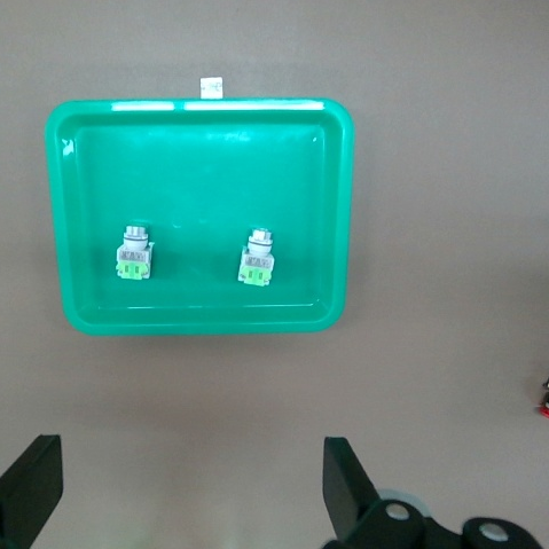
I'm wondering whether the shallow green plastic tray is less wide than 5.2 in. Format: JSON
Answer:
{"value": false}
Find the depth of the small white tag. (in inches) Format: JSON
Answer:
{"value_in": 19.3}
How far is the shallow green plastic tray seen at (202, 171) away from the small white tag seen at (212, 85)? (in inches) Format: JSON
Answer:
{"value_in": 3.7}
